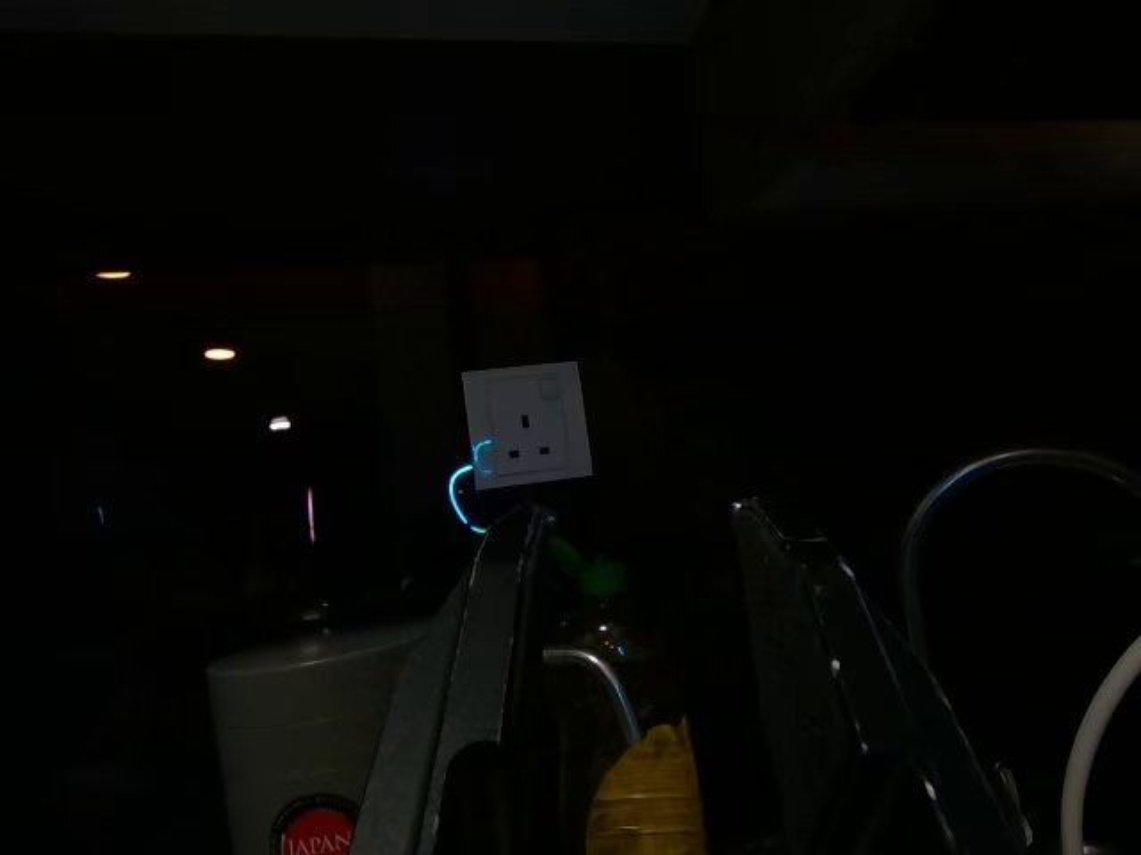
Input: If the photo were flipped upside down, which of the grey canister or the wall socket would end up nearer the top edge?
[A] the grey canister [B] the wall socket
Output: [A] the grey canister
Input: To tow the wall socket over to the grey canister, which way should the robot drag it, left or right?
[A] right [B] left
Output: [B] left
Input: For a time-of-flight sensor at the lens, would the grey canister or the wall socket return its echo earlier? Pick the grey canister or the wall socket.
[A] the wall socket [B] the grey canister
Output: [B] the grey canister
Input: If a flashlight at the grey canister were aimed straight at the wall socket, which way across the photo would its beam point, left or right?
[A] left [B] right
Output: [B] right
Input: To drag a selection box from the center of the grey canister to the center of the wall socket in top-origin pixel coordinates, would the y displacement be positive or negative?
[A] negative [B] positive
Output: [A] negative
